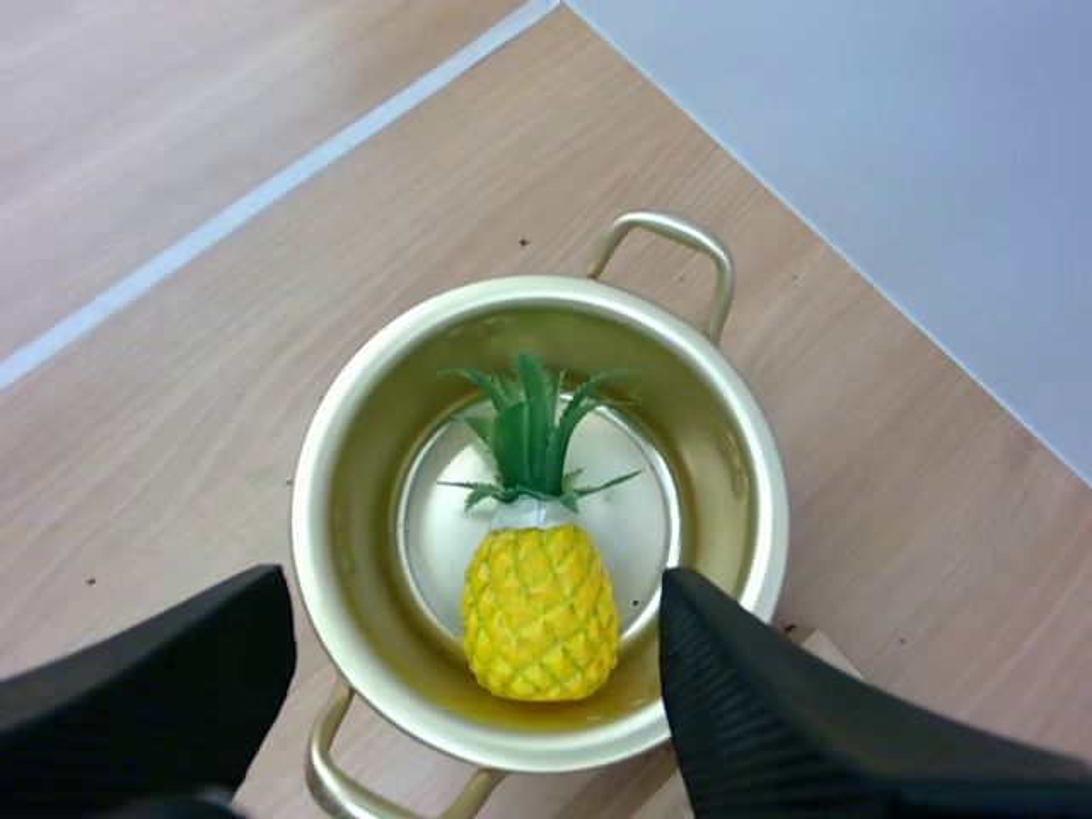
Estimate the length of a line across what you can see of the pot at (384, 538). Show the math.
Actual size ≈ 16.2 cm
Edge pixels: (461, 288), (580, 768)
Size in pixels = √((580 - 461)² + (768 - 288)²) = 495 px
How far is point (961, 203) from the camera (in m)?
0.334
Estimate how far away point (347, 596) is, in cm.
21.5
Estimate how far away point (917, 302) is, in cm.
31.9
